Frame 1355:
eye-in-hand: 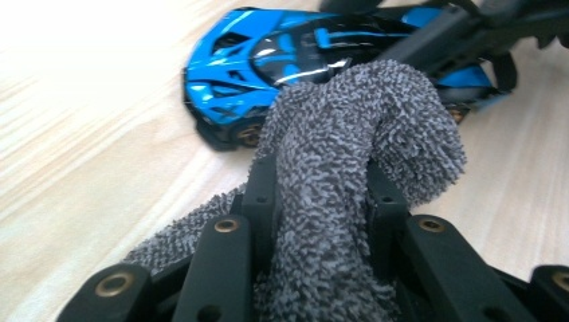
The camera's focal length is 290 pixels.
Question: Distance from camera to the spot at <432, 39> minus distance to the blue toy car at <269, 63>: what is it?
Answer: -2.9 centimetres

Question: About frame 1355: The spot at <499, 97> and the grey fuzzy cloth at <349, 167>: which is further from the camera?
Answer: the spot at <499, 97>

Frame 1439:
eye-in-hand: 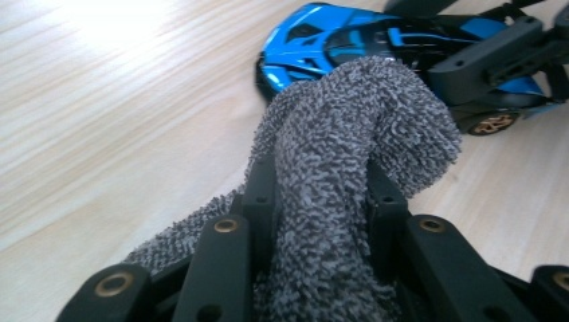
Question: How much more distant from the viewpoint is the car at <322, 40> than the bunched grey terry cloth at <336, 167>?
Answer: 7.3 centimetres

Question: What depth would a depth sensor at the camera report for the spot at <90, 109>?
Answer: 13.8 centimetres

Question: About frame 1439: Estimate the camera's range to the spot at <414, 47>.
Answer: 13.6 centimetres

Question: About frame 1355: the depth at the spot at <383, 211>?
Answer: 6.5 centimetres

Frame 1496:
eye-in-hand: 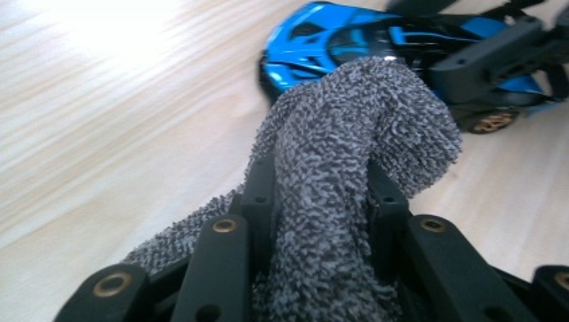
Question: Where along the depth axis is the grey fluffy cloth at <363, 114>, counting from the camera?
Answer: 8.1 centimetres

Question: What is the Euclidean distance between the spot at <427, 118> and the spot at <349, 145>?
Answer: 2.7 centimetres

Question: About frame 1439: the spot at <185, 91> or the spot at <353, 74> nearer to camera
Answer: the spot at <353, 74>

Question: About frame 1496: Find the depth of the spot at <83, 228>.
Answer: 11.4 centimetres

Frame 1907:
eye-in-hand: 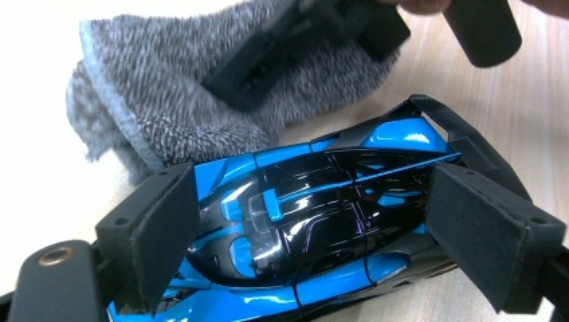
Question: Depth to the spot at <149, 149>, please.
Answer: 11.4 centimetres

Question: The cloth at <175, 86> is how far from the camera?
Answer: 12.4 centimetres

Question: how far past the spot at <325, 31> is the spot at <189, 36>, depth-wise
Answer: 2.4 centimetres

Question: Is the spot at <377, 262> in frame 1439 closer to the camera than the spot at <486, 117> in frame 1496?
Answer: yes

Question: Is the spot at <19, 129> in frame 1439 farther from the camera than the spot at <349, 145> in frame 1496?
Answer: yes

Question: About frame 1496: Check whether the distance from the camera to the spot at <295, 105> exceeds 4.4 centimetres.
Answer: yes

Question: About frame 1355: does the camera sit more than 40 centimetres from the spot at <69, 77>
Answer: no

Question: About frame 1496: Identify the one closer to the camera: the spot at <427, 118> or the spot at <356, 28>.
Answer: the spot at <427, 118>

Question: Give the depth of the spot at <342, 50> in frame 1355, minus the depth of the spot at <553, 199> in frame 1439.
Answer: -2.6 centimetres

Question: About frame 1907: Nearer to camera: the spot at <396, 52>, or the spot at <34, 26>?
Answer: the spot at <396, 52>

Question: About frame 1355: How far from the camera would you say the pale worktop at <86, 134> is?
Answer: 13.3 centimetres

